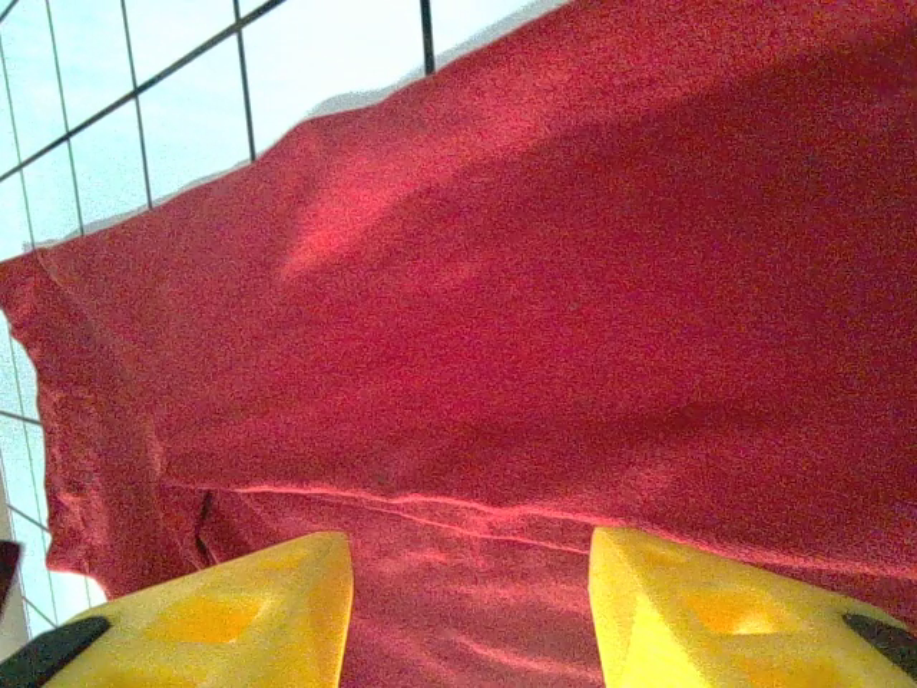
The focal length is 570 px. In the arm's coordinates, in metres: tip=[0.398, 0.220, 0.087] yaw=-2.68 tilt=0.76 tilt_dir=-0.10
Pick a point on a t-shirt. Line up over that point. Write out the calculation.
T-shirt: at (545, 287)
Where the gripper would land: (633, 461)
Gap right in the picture ≈ -0.024 m
Gap up in the picture ≈ 0.046 m
Picture right, in the arm's axes = (cos(yaw), sin(yaw)) = (cos(-2.68), sin(-2.68)) = (-0.895, -0.445)
Picture up, in the arm's axes = (-sin(yaw), cos(yaw)) = (0.445, -0.895)
Move = gap right · picture right + gap up · picture up = -0.024 · (-0.895, -0.445) + 0.046 · (0.445, -0.895) = (0.042, -0.030) m
New position = tip + move = (0.398, 0.220) + (0.042, -0.030) = (0.440, 0.190) m
Length of the move = √(0.042² + (-0.030)²) = 0.052 m
Lined up before the move (within 0.02 m)? 0.052 ≥ 0.02, so no
